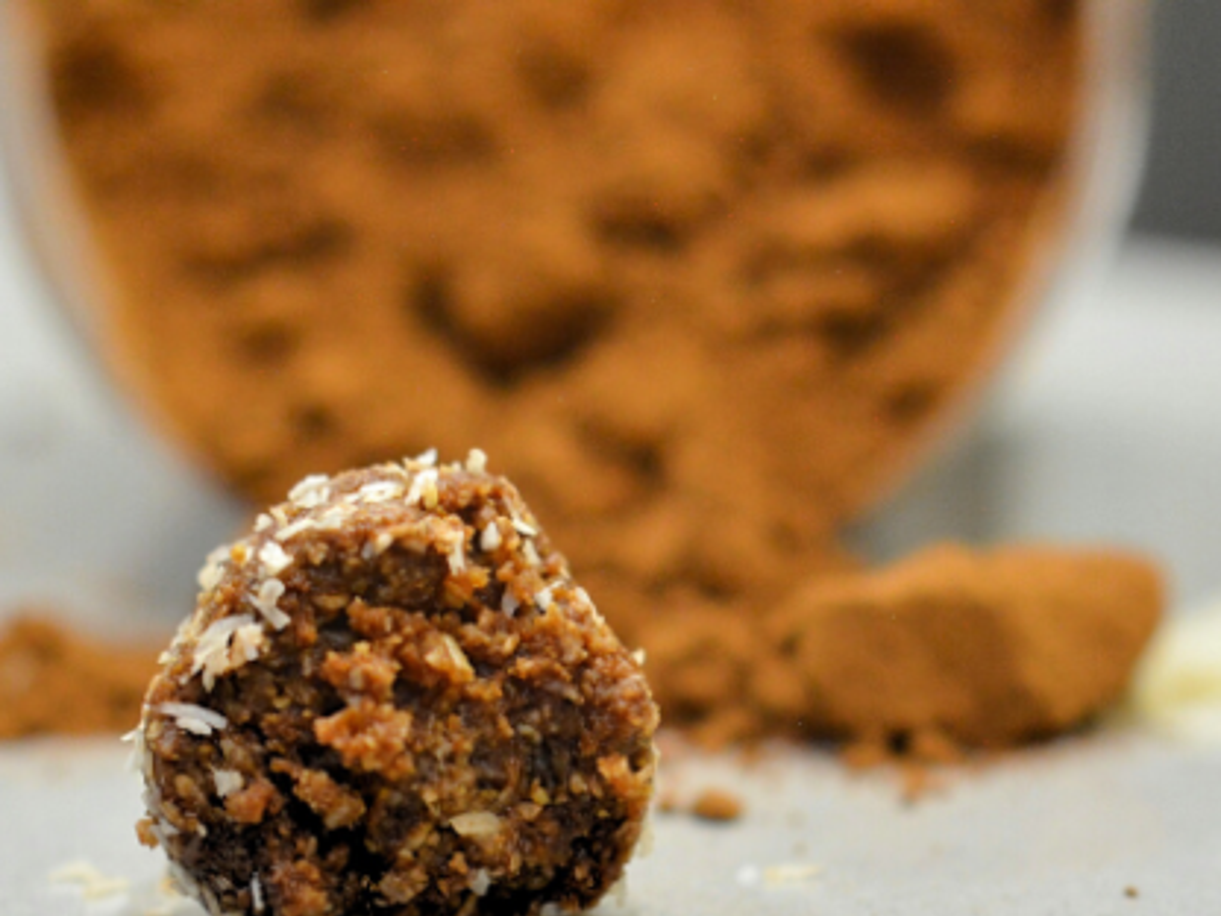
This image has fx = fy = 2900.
Which one is farther, camera-wise: the small cocoa mound at (972, 644) or the coconut energy ball at (397, 723)?
=> The small cocoa mound.
Find the distance between the small cocoa mound at (972, 644) and the coconut energy ball at (397, 723). No need to be exact.
=> 6 centimeters.
Estimate the actual length of the small cocoa mound at (972, 644). No need to be exact.
=> 3 centimeters.
